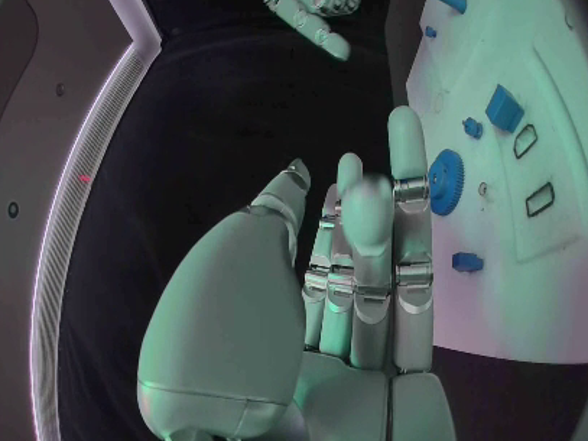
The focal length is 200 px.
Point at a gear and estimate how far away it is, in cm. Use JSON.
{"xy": [448, 178], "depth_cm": 16.5}
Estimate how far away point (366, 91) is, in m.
0.670
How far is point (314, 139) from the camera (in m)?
0.652
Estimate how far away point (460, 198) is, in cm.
15.9
